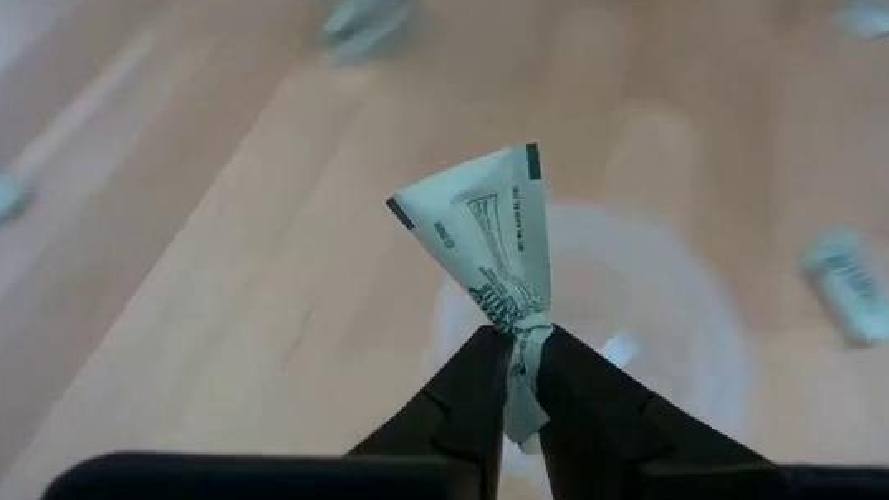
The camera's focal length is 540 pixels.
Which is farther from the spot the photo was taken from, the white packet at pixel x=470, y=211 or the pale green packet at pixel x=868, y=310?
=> pale green packet
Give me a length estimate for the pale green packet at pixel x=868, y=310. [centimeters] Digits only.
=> 5.8
